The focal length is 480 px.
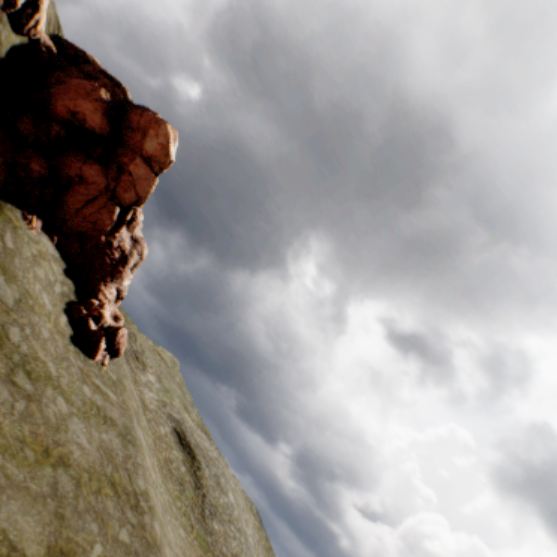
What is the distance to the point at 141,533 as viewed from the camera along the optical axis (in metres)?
16.8

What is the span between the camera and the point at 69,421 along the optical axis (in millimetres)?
16777

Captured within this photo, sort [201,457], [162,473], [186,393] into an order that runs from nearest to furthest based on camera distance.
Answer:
[162,473] → [201,457] → [186,393]

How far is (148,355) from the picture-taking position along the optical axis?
180ft

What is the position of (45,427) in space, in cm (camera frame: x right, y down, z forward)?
(-754, 490, 1528)

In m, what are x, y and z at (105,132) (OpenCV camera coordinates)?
(-8.17, -6.69, 23.78)

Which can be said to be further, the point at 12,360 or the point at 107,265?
the point at 107,265

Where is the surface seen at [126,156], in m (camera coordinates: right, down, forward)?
(-7.43, -5.75, 24.42)

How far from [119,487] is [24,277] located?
8787 mm

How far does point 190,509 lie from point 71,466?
2252cm

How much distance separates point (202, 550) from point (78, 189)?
82.4 ft

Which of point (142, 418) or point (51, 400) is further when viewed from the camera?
point (142, 418)

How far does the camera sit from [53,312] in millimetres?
20071

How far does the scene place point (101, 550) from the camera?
1434 cm

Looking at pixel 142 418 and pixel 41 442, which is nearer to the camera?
pixel 41 442

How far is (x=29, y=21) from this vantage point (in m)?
21.5

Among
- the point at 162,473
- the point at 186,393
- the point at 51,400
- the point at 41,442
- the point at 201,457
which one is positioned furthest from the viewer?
the point at 186,393

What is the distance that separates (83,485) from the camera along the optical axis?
50.5 feet

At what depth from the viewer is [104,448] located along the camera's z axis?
706 inches

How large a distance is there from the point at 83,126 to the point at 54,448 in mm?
14915

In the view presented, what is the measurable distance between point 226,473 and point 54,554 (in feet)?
124

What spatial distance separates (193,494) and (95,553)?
81.0 feet

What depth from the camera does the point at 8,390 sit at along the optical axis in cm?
1454
